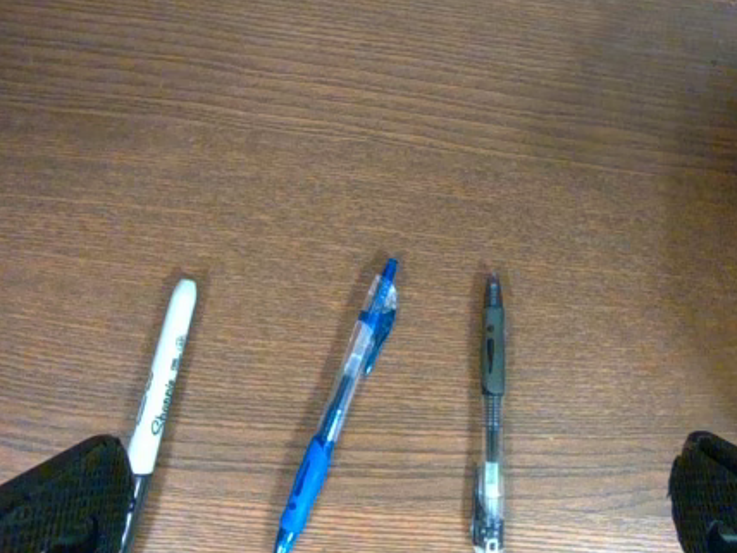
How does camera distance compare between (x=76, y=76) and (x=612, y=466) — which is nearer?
(x=612, y=466)

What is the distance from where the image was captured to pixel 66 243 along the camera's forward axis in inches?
10.78

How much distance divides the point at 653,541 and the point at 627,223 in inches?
6.09

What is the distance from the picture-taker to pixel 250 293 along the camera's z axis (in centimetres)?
27.1

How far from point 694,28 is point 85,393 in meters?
0.364

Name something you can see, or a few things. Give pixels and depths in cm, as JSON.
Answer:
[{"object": "white marker", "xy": [164, 378], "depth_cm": 25.6}, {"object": "dark pen", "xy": [488, 421], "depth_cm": 26.0}, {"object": "blue ballpoint pen", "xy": [338, 412], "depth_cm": 25.6}]

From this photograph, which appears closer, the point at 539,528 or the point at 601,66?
the point at 539,528

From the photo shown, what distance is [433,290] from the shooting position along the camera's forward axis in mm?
271

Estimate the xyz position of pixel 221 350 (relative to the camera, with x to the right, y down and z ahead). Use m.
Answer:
(-0.068, 0.034, 0.267)

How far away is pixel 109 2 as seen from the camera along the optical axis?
0.955 ft

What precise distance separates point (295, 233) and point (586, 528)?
0.196 meters

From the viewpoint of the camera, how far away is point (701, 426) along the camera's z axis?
10.34 inches

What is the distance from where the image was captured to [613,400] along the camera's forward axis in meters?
0.264

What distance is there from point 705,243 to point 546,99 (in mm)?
111

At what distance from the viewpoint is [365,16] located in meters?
0.291

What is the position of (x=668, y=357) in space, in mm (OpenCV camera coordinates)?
(150, 40, 267)

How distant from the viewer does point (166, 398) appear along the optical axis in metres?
0.255
